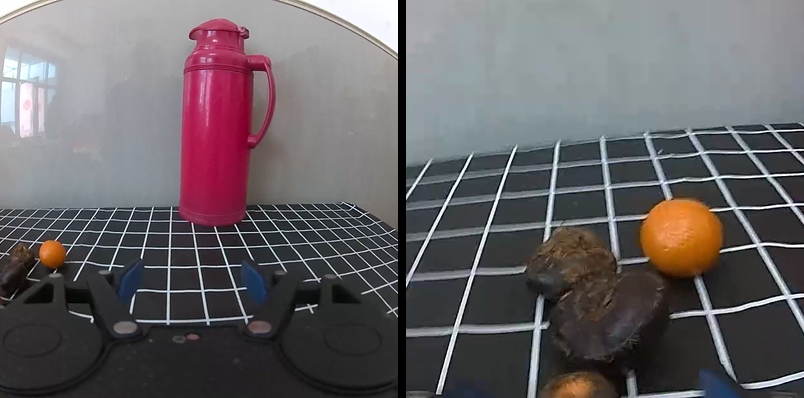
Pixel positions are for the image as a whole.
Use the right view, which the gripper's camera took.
0.06 m of clearance, enough for the small orange at (682, 237)?
Answer:
Yes.
Guess how far the larger dark fruit at (610, 321) is from the lens. Measure in meters. Number only.
Answer:
0.175
